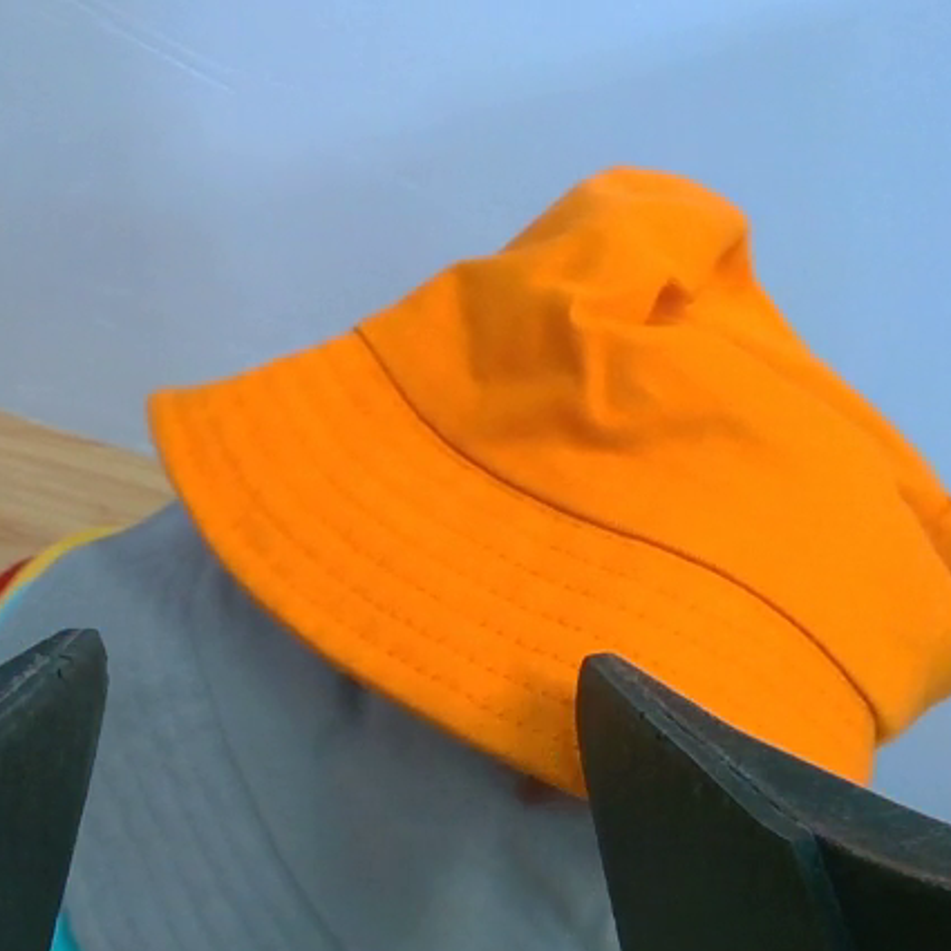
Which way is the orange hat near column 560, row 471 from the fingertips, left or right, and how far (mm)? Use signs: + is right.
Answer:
+41
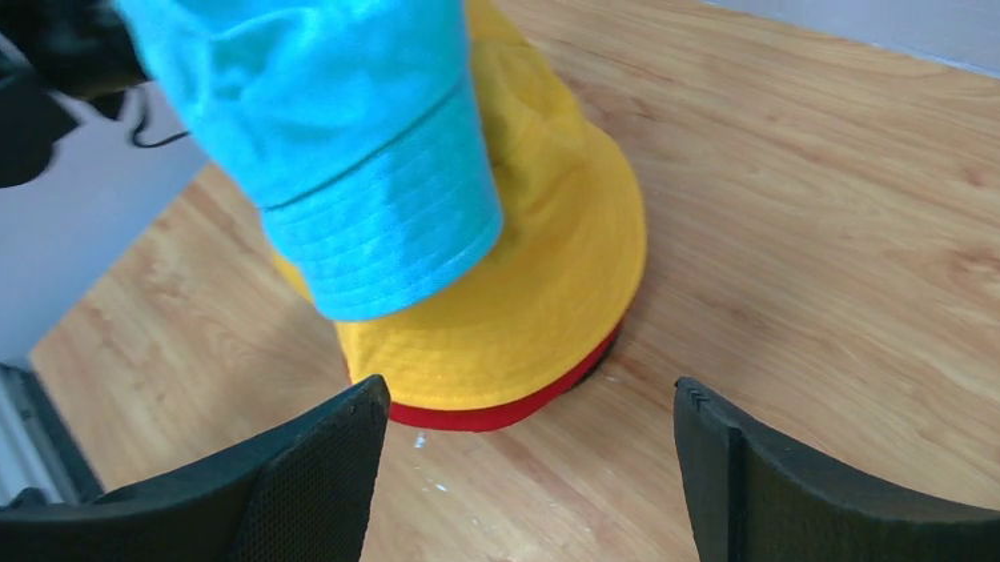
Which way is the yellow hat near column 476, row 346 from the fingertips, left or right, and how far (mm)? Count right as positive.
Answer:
-35
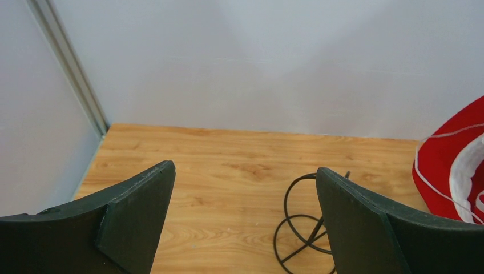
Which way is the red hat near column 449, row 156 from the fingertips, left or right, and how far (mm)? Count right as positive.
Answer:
+324
